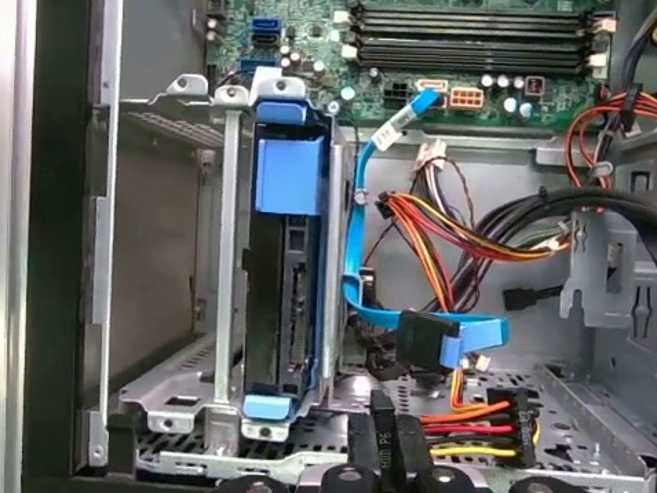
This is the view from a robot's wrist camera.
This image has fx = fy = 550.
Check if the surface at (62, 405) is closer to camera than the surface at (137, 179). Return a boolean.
True
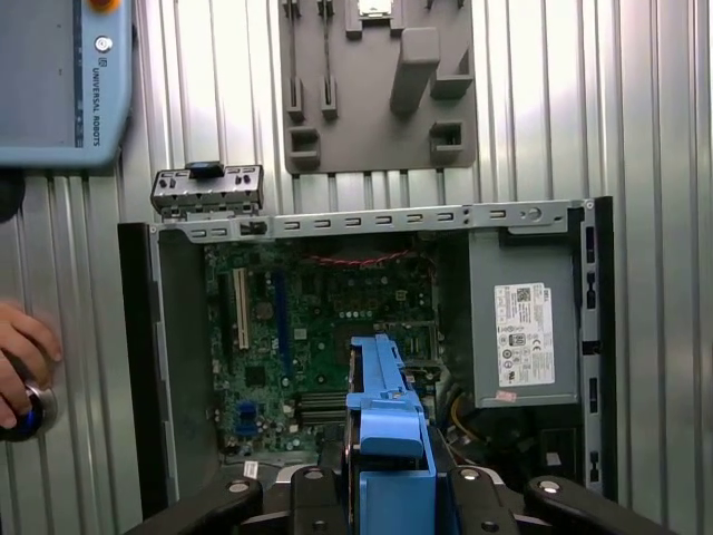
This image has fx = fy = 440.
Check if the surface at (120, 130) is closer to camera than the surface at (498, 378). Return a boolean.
False
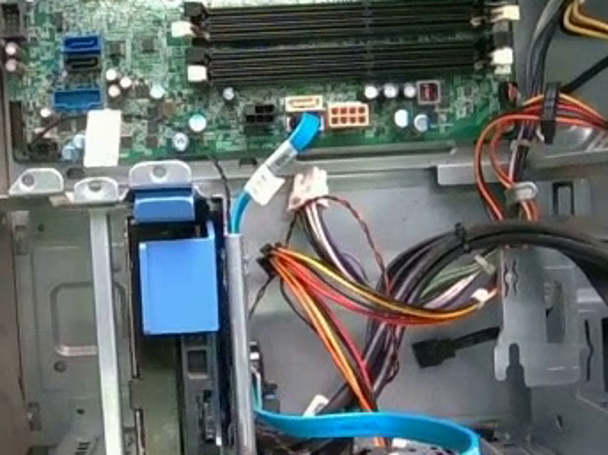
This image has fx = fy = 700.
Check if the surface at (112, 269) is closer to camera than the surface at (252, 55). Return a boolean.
True
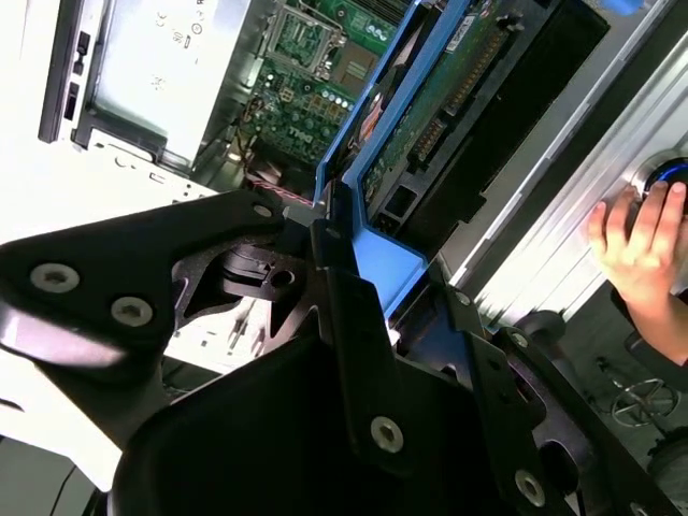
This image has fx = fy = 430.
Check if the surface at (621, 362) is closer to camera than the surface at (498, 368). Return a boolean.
False
